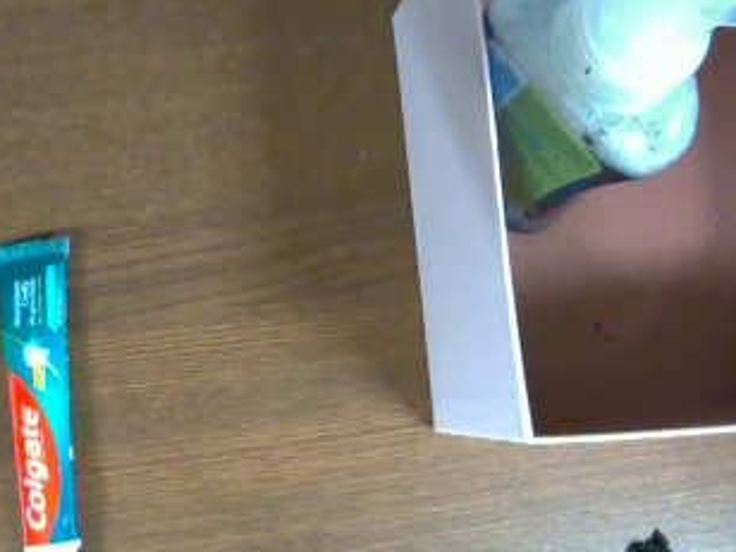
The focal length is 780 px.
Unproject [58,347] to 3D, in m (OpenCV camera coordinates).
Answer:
(-0.123, 0.028, 0.293)

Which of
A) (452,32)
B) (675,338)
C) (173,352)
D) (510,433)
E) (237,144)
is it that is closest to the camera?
(510,433)

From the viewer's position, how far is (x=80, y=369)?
308 mm

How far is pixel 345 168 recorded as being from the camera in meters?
0.350

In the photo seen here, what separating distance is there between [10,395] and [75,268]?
0.060m

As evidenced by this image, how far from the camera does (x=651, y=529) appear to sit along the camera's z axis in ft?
1.169

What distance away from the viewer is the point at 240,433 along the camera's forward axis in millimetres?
320

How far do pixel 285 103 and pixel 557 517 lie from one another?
217 millimetres

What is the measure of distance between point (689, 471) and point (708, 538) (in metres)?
0.030

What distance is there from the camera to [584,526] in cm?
34.9

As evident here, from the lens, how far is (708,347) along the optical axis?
0.375 metres

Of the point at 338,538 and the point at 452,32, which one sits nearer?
the point at 452,32

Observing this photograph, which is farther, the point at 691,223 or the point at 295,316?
the point at 691,223

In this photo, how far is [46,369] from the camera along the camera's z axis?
0.949 ft

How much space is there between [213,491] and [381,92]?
7.53 inches

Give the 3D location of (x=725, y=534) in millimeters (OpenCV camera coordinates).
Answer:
(155, 115, 364)

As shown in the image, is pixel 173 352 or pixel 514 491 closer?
pixel 173 352

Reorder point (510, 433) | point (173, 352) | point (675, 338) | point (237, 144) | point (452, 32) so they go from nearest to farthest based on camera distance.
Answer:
point (510, 433), point (452, 32), point (173, 352), point (237, 144), point (675, 338)

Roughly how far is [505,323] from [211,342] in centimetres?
12.6

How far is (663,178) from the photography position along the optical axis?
0.385 m

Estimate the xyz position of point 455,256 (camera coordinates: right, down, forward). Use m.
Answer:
(0.032, -0.007, 0.307)

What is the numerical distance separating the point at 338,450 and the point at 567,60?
0.574 feet

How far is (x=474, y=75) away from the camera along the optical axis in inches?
10.99
